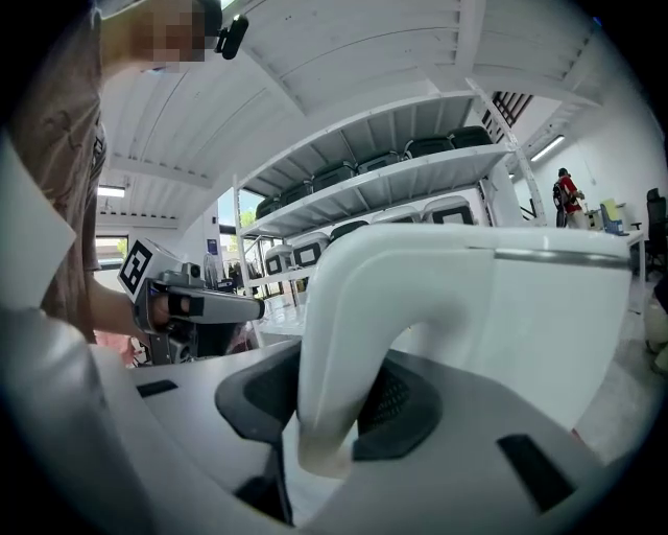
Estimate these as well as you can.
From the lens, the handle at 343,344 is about 0.060 m away.
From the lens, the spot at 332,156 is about 1.130 m away.
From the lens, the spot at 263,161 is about 1.894 m away.
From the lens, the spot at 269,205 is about 1.204 m away.
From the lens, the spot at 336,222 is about 1.496 m away.
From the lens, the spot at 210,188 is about 2.144 m away.
